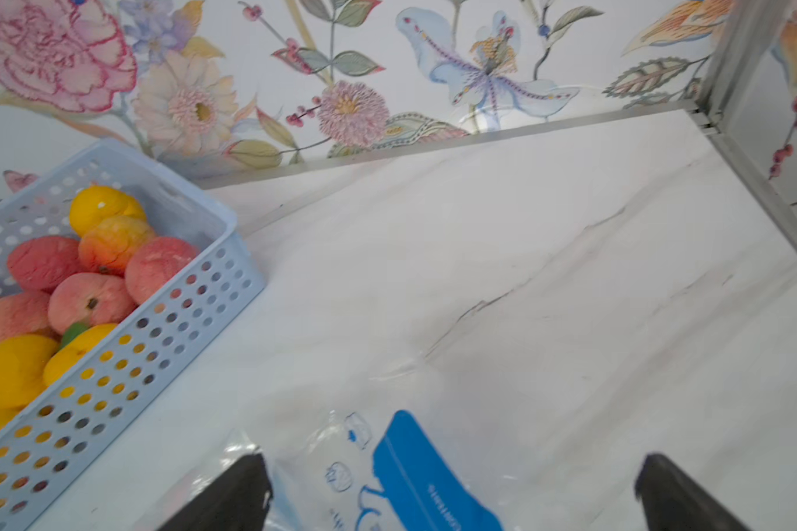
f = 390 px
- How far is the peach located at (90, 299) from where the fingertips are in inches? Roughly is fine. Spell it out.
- Sixteen inches.
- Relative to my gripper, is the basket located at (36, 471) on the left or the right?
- Left.
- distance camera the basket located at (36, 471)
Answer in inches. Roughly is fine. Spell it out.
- Eleven inches.
